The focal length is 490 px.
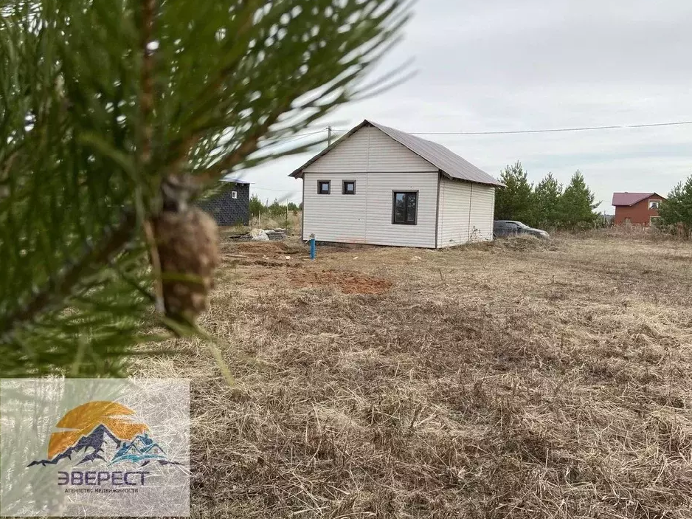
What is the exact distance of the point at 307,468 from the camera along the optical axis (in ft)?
11.8

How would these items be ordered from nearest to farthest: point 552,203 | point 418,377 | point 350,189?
point 418,377 < point 350,189 < point 552,203

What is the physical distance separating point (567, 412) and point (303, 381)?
2569mm

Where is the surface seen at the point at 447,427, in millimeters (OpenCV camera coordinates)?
(870, 1441, 4211)

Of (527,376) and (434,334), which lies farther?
(434,334)

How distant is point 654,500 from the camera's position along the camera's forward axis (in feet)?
10.8

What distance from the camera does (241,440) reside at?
396 centimetres

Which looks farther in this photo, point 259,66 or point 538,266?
point 538,266

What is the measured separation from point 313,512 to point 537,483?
1.56 metres

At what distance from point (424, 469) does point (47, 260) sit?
3.53 m

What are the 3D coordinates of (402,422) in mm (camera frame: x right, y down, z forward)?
(492, 1420, 4284)

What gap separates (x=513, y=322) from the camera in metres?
7.64

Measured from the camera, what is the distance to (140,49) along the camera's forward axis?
1.65ft

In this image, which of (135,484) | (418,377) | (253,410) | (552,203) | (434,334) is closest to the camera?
(135,484)

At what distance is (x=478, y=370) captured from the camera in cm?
557

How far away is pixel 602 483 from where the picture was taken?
137 inches

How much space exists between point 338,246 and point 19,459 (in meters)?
19.7

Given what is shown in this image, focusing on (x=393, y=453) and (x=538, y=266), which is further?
(x=538, y=266)

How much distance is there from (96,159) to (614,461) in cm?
421

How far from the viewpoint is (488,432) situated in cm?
416

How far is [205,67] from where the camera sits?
54cm

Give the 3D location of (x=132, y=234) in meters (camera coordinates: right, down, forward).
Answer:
(-0.23, -0.03, 0.53)

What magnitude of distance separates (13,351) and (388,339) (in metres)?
6.09
